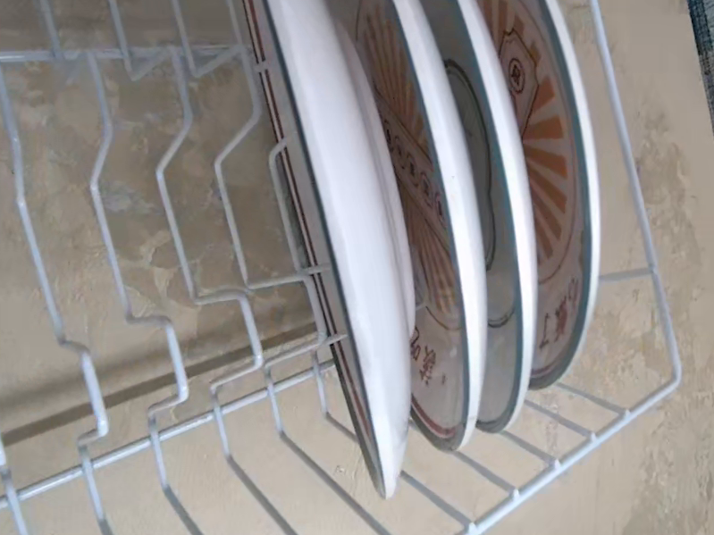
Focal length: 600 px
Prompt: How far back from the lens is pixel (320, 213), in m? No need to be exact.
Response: ~0.15 m

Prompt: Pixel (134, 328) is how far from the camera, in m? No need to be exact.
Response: ~0.28 m

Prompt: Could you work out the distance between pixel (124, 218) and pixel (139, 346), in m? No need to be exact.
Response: ~0.05 m

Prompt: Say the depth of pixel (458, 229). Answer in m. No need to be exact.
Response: ~0.15 m

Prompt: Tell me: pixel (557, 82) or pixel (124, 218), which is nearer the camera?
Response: Pixel (557, 82)

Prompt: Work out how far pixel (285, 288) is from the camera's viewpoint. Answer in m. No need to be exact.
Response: ~0.31 m

